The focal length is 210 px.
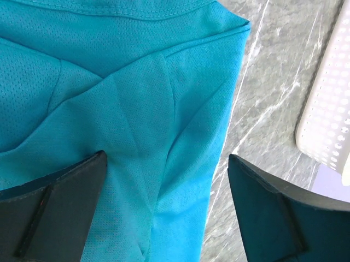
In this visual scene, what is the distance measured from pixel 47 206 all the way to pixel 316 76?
0.382m

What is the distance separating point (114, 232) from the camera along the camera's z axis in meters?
0.160

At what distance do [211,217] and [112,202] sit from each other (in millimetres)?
166

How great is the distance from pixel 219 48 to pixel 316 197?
0.437 ft

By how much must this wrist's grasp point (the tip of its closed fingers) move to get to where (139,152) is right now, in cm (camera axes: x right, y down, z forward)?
(-2.0, -0.3, 0.7)

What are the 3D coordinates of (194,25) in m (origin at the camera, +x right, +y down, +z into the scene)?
(0.015, -0.079, 0.158)

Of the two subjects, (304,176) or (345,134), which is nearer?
(345,134)

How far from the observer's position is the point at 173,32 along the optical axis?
15.0cm

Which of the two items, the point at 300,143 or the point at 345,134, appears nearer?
the point at 345,134

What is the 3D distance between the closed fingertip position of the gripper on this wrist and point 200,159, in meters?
0.046

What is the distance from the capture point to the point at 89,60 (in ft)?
0.409

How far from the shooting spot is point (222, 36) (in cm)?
17.1

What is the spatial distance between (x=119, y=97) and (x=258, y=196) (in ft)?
0.323

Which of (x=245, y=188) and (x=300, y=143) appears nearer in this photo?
(x=245, y=188)

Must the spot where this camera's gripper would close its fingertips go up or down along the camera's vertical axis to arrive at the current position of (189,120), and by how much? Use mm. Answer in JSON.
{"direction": "up", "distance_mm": 27}

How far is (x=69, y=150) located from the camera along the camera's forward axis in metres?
0.130

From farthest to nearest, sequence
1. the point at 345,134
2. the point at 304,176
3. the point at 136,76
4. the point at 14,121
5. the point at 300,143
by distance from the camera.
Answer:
1. the point at 304,176
2. the point at 300,143
3. the point at 345,134
4. the point at 136,76
5. the point at 14,121

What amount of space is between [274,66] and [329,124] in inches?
5.09

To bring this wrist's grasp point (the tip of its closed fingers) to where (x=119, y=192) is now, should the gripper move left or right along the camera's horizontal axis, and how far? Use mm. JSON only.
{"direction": "left", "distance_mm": 34}

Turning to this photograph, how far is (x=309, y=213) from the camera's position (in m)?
0.058

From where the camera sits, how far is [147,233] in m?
0.190

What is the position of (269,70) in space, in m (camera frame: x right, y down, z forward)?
(0.109, -0.072, 0.244)

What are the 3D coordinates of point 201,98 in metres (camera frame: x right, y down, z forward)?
(0.022, -0.028, 0.176)

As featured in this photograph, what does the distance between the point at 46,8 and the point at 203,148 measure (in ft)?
0.458

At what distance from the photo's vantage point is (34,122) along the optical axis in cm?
11.6

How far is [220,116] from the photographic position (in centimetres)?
18.1

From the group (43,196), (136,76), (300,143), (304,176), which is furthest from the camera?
(304,176)
